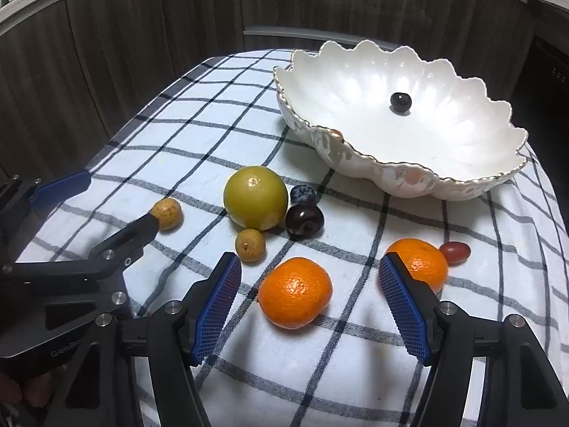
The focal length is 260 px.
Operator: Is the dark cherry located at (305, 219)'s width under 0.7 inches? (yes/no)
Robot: no
